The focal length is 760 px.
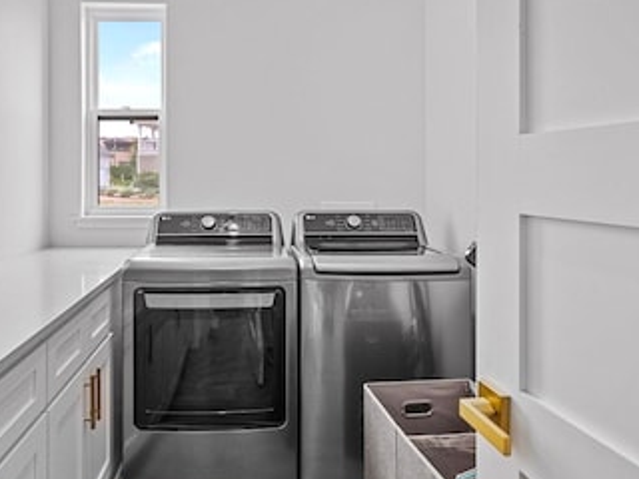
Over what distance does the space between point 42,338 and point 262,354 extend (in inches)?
44.7

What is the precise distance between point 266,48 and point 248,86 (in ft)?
0.66

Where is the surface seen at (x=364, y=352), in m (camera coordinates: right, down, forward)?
(0.16, 0.40, 2.77)

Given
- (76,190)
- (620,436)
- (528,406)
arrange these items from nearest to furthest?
1. (620,436)
2. (528,406)
3. (76,190)

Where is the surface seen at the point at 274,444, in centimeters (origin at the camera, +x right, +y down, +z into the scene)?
(-17, 74, 280)

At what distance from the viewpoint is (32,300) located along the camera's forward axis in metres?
2.07

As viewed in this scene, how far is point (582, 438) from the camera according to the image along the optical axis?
779 mm

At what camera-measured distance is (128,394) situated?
9.06ft

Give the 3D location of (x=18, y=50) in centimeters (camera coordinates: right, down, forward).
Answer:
(-124, -78, 301)

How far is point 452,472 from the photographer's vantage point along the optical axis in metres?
1.75

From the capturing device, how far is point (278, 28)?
140 inches

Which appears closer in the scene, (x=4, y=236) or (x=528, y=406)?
(x=528, y=406)

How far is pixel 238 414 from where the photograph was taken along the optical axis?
9.11ft

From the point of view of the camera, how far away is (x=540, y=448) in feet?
2.87

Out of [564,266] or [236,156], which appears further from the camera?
[236,156]

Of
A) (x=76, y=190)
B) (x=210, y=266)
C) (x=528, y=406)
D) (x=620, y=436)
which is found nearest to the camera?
(x=620, y=436)

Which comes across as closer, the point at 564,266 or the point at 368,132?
the point at 564,266

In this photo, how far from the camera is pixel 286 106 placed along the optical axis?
3.59m

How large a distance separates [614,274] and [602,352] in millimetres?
80

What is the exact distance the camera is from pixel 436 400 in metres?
2.24

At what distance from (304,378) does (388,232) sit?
0.84 m

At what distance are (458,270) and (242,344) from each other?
827 mm

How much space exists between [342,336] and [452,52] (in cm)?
132
